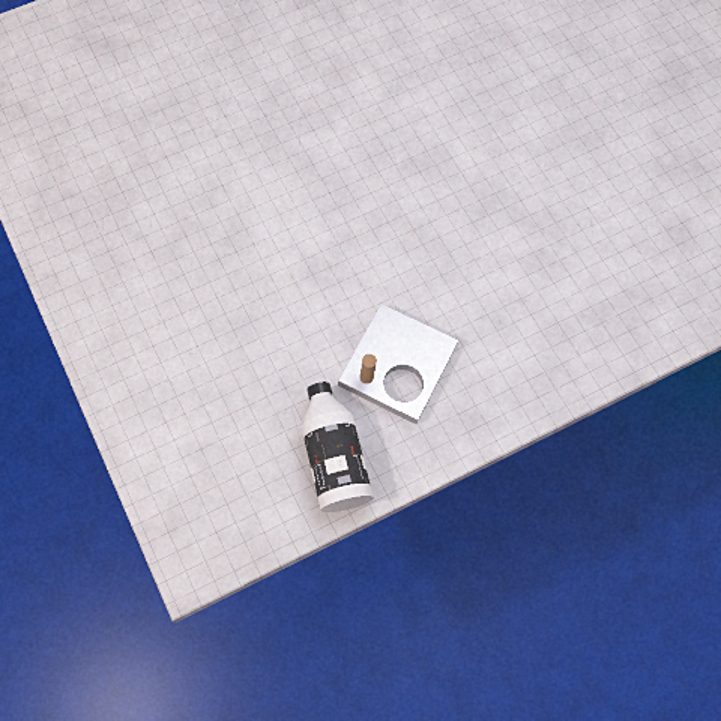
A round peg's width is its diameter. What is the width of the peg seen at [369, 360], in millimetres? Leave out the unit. 18
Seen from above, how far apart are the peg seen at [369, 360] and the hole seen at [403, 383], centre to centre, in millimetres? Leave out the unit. 47
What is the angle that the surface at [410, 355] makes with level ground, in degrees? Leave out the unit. 0
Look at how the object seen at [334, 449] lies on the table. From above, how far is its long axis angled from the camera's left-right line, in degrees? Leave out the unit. 76
